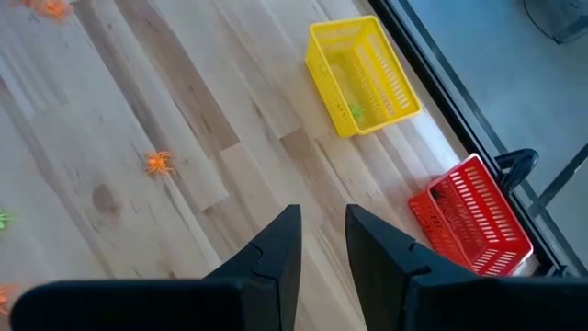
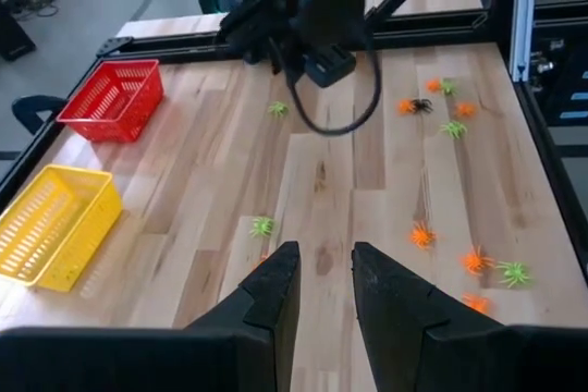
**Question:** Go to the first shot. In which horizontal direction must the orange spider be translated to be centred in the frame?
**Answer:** Right.

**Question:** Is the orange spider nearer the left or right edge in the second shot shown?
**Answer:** Right.

